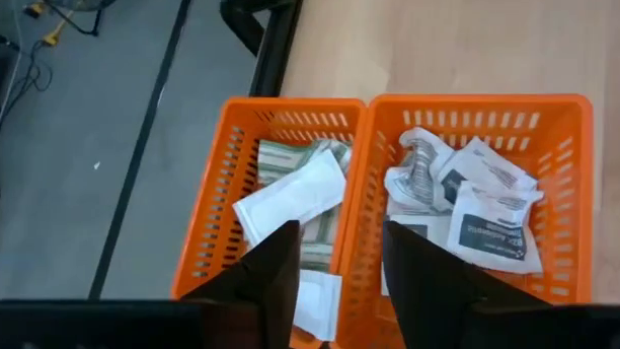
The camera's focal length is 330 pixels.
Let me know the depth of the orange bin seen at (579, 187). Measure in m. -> 0.153 metres
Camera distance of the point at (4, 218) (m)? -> 1.794 metres
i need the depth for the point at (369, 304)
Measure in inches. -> 8.4 inches
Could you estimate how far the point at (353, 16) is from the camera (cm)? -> 29.7 centimetres
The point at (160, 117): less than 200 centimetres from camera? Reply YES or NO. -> YES
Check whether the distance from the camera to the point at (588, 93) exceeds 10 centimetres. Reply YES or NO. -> YES
